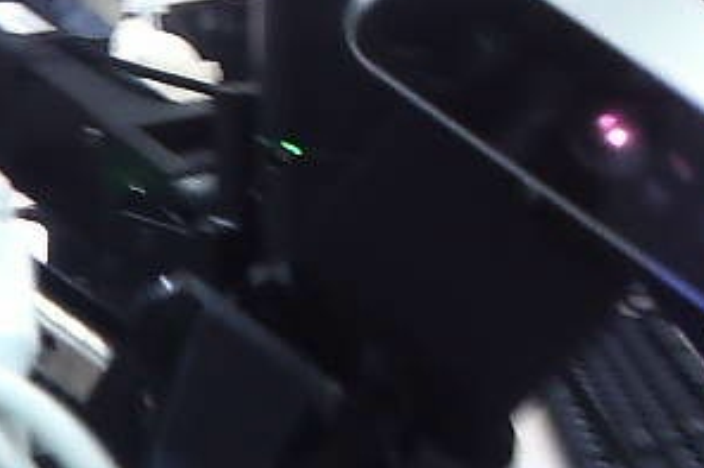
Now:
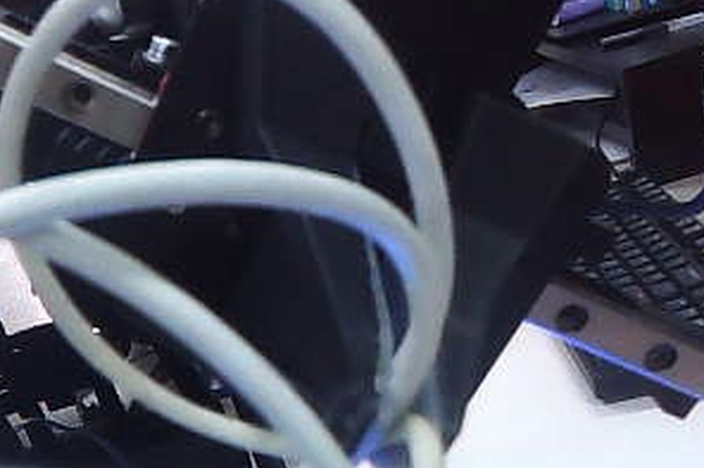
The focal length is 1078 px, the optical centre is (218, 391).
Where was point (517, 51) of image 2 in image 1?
moved
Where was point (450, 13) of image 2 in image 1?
moved
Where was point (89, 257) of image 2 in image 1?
moved
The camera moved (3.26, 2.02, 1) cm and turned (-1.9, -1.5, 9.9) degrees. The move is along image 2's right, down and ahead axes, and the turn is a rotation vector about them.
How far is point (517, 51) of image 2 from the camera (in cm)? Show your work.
Match in image 1: it moved, so can't triangulate
Depth ~ 18.6 cm
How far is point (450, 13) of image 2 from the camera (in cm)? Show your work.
Match in image 1: it moved, so can't triangulate
Depth ~ 18.3 cm
